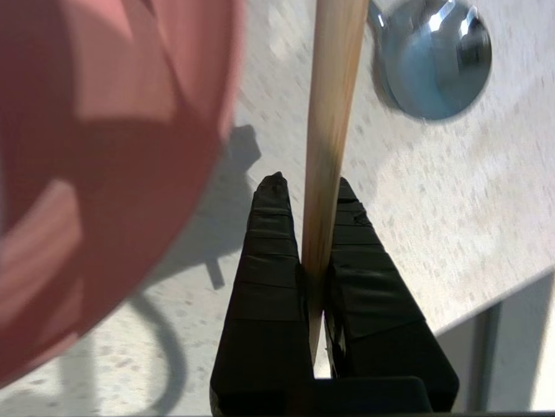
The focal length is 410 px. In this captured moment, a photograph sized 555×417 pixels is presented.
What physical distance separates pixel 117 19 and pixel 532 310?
353 millimetres

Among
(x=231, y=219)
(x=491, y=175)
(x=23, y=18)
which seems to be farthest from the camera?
(x=491, y=175)

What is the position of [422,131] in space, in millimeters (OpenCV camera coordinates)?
(71, -38, 201)

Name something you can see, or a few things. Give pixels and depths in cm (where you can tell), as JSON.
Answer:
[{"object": "speckled counter", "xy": [455, 197], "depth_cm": 22.9}, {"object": "chopstick", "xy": [328, 122]}]

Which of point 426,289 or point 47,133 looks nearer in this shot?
point 47,133

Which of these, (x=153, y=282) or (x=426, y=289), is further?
(x=426, y=289)

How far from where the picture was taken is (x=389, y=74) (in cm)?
18.0

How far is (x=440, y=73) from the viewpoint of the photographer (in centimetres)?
18.0

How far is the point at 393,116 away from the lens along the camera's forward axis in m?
0.19

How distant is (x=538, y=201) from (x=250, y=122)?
0.22 m

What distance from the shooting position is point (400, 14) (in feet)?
0.56

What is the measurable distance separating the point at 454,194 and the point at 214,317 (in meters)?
0.15

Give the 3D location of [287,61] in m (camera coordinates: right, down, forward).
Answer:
(0.003, -0.056, 0.155)

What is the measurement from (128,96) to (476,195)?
0.646 ft

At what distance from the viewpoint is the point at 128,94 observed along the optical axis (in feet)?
0.44

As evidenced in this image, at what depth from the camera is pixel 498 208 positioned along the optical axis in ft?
0.83

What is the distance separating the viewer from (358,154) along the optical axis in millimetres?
187

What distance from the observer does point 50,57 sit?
12.3 centimetres
